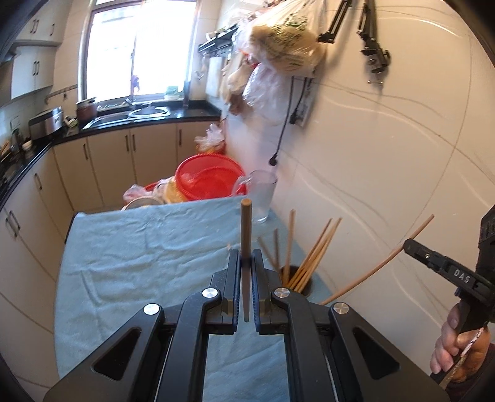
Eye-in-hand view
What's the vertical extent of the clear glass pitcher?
I'd say 144 mm.
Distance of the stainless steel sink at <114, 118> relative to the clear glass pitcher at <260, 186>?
approx 1492 mm
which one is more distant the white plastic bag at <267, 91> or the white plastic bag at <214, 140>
The white plastic bag at <214, 140> is deeper.
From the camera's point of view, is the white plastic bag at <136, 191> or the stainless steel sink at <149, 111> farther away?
The stainless steel sink is farther.
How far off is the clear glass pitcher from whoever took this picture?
Looks like 528 mm.
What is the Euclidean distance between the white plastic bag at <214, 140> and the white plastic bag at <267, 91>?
Looks like 672 mm.
